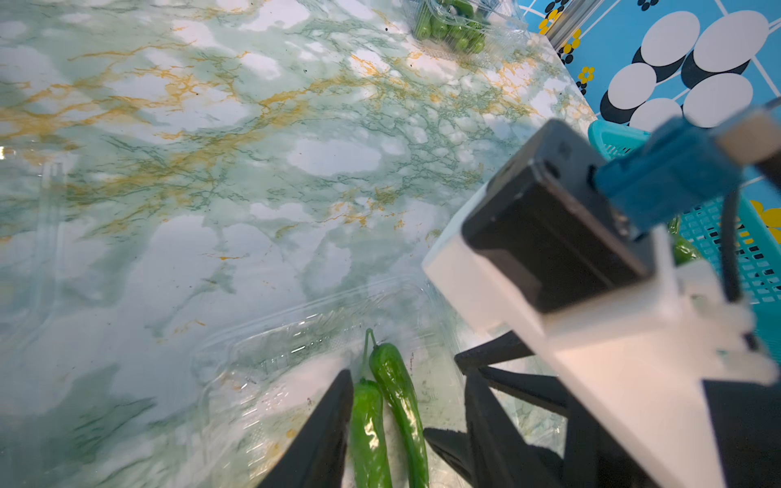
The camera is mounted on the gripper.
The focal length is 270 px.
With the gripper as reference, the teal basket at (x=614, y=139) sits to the right.
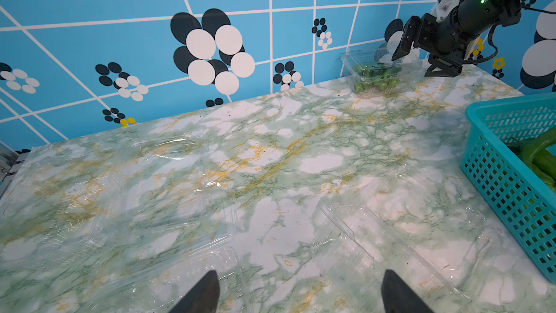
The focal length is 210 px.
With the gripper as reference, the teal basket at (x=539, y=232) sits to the right.
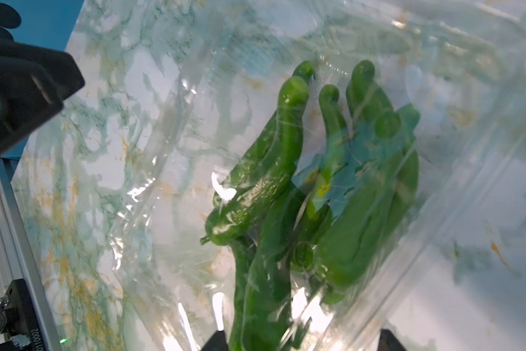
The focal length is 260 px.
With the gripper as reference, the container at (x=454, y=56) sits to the right.
